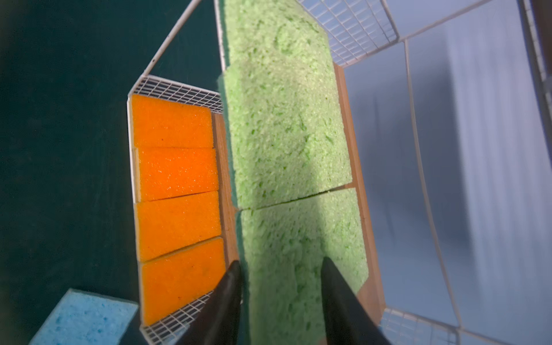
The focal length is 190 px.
1. Holding the camera still, in which sideways direction must the blue sponge at [89, 318] be moved to be centred in the image?
right
2. Please determine whether the green sponge at [294, 233] exceeds 4 centimeters in straight-line distance from the gripper's fingertips. Answer yes or no.
no
3. in the photo, does the green sponge at [294, 233] have to go down or up to get to the blue sponge at [89, 318]?
down
4. Hey, can you tell me whether the blue sponge at [89, 318] is closer to the camera or farther from it than the green sponge at [294, 233]?
farther
